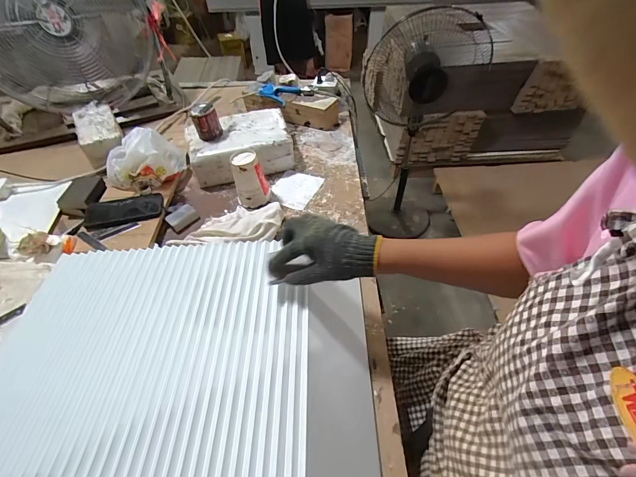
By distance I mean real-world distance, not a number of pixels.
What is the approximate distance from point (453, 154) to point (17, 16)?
192.0 centimetres

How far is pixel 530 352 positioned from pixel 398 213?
160.6 centimetres

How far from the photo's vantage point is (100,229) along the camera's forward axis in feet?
2.42

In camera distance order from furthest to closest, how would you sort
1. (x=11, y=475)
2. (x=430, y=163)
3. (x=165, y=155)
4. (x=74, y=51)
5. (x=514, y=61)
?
(x=430, y=163)
(x=514, y=61)
(x=74, y=51)
(x=165, y=155)
(x=11, y=475)

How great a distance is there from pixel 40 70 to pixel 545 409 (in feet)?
4.56

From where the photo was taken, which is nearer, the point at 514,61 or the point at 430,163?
the point at 514,61

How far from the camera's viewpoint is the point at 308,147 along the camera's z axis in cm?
94.6

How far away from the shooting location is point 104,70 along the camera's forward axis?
3.367 ft

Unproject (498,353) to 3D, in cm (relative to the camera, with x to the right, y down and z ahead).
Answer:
(14.7, 9.4, 26.4)

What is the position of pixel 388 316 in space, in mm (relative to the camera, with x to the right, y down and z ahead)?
(317, 350, 1443)

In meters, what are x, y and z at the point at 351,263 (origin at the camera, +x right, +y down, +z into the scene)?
(0.043, 0.033, 0.423)

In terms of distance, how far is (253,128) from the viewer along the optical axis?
2.828 feet

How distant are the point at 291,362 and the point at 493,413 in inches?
10.56

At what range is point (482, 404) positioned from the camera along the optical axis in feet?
1.04

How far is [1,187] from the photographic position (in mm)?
828

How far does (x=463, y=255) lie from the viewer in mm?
424

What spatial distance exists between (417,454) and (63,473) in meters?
0.49

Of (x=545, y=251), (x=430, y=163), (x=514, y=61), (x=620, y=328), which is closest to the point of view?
(x=620, y=328)

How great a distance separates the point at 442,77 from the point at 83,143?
3.479 feet

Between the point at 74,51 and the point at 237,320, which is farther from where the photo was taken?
the point at 74,51

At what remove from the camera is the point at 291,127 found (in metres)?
1.03

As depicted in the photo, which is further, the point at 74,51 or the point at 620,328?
the point at 74,51

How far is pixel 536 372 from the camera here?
0.20 m
